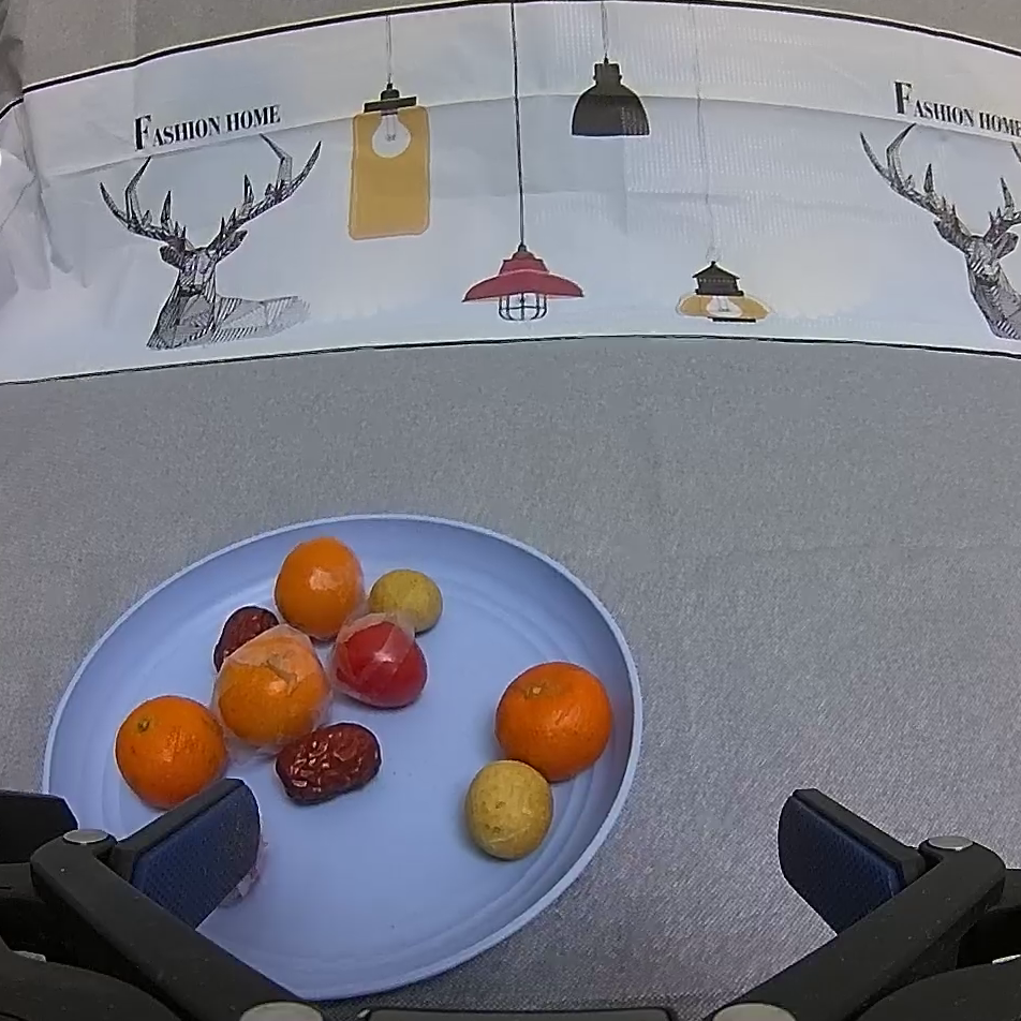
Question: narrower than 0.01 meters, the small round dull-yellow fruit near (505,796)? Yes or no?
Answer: no

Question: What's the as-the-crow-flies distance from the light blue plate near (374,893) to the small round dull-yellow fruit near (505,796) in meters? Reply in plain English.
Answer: The segment joining the light blue plate near (374,893) and the small round dull-yellow fruit near (505,796) has a length of 0.05 meters.

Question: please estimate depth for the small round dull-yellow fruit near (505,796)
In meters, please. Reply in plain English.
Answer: The distance from the camera to the small round dull-yellow fruit near (505,796) is 0.22 meters.

